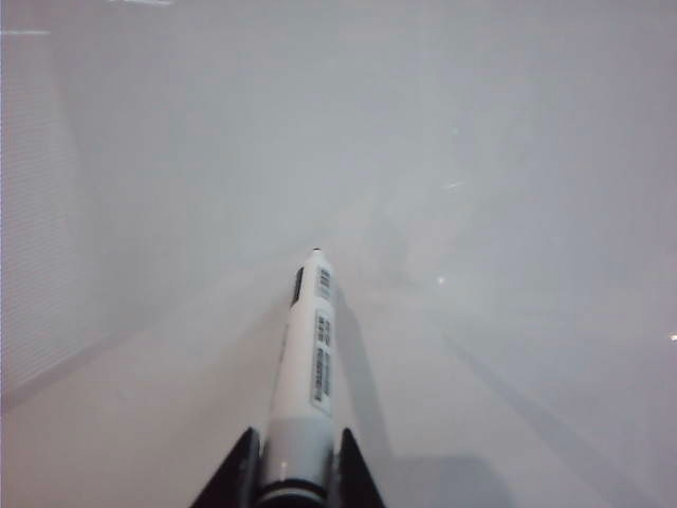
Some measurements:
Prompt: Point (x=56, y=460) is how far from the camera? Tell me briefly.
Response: It's roughly 477 mm from the lens.

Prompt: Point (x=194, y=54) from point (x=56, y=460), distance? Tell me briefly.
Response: I'd say 412 mm.

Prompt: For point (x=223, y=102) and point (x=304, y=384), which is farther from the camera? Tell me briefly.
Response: Point (x=223, y=102) sits farther back.

